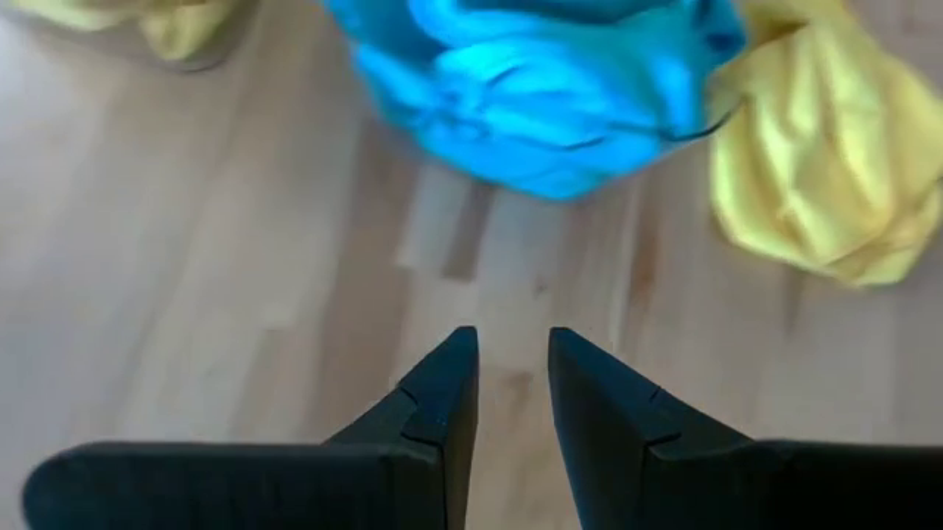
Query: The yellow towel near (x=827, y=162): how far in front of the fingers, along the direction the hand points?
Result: 7.8in
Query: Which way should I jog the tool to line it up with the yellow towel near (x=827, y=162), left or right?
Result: right
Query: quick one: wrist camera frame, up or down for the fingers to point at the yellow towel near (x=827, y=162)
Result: up
